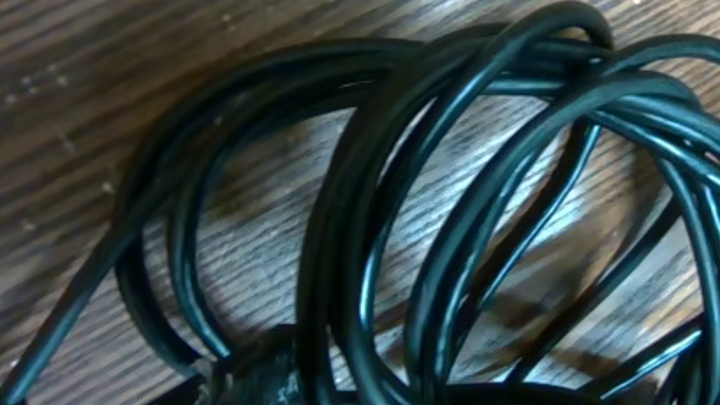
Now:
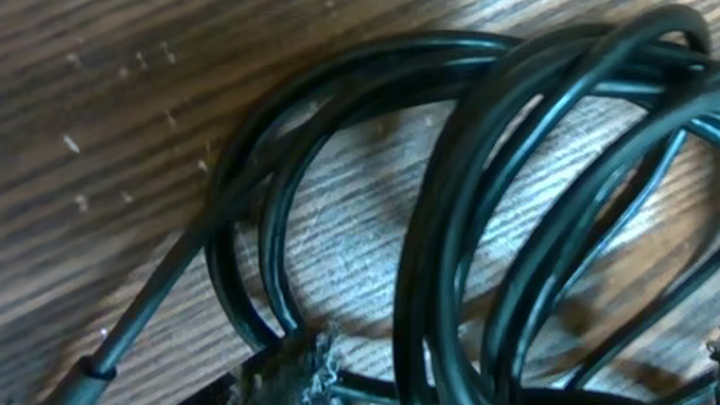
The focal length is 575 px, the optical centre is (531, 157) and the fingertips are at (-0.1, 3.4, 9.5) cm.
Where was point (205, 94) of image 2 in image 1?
[103, 115]
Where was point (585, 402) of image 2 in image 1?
[511, 395]
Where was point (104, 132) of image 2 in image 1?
out of view
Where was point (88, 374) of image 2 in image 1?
out of view
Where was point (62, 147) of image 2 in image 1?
out of view
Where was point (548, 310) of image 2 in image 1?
[474, 307]
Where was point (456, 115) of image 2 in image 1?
[358, 121]
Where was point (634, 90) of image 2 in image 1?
[534, 87]
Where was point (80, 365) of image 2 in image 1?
out of view
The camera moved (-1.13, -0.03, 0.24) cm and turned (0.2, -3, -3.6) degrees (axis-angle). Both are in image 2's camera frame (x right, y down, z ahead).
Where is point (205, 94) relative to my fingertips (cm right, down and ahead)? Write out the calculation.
In image 1: (103, 115)
Lens distortion: small
With the camera's turn undone = (103, 115) rotated by (-0.2, 3, 3.6) degrees = (151, 94)
Disparity in x = 151 - 205 = -54 px
Pixels from centre = 151 - 531 = -380 px
Depth = (focal length * move right - pixels from centre * move ahead) / disparity = (575 * (-1.13) - (-380) * 0.24) / (-54) = (-649.75 - (-91.2)) / (-54) = -558.55 / (-54) = 10.3 cm
Right of the camera = (x - centre x) * depth / focal length = (205 - 531) * 10.3 / 575 = -5.8 cm
Down from the camera = (y - centre y) * depth / focal length = (94 - 157) * 10.3 / 575 = -1.1 cm
From the fingertips = (right, down, depth) - fingertips = (-5.8, -1.1, 10.3) - (-0.1, 3.4, 9.5) = (-5.7, -4.5, 0.8) cm
Between the fingers? no
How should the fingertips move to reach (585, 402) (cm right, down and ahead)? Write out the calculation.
In image 1: (511, 395)
Lens distortion: small
With the camera's turn undone = (511, 395) rotated by (-0.2, 3, 3.6) degrees = (526, 396)
Disparity in x = 526 - 585 = -59 px
Pixels from centre = 526 - 531 = -5 px
Depth = (focal length * move right - pixels from centre * move ahead) / disparity = (575 * (-1.13) - (-5) * 0.24) / (-59) = (-649.75 - (-1.2)) / (-59) = -648.55 / (-59) = 11.0 cm
Right of the camera = (x - centre x) * depth / focal length = (585 - 531) * 11.0 / 575 = 1.0 cm
Down from the camera = (y - centre y) * depth / focal length = (402 - 157) * 11.0 / 575 = 4.7 cm
From the fingertips = (right, down, depth) - fingertips = (1.0, 4.7, 11.0) - (-0.1, 3.4, 9.5) = (1.1, 1.3, 1.5) cm
Between the fingers? no
